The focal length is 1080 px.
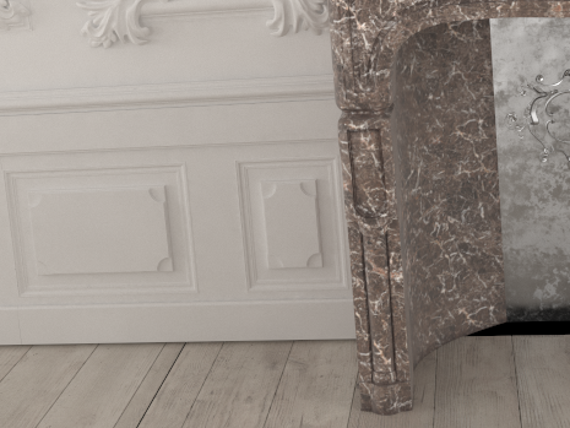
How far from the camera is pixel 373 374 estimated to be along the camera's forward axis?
114 inches

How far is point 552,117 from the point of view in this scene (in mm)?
3173

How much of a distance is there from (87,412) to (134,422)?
0.52ft

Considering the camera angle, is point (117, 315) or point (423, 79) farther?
point (117, 315)

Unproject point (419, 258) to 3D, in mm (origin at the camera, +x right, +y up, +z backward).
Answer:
(383, -122, -3128)

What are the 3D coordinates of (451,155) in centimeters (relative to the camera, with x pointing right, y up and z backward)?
(48, 17, -315)

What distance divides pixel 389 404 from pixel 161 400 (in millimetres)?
642

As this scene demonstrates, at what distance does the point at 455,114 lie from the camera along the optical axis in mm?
3128

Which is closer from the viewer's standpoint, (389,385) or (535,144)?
(389,385)

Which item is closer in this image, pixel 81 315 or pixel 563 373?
pixel 563 373

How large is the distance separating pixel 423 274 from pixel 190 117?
0.82 metres

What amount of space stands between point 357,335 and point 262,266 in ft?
1.79

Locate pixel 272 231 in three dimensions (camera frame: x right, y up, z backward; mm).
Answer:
(-36, -48, -3282)

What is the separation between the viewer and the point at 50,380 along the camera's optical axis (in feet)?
10.8

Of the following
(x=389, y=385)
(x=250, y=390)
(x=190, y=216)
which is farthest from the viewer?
(x=190, y=216)

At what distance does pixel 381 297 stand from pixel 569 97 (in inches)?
33.9

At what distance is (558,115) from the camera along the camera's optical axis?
3168 mm

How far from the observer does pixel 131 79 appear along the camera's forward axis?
323 cm

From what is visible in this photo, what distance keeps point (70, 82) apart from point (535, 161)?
141 centimetres

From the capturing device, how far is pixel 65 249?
11.2 feet

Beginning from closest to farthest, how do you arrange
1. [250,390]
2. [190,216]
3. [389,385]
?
[389,385] → [250,390] → [190,216]

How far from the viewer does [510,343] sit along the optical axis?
3.24m

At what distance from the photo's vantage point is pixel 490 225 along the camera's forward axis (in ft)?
10.8
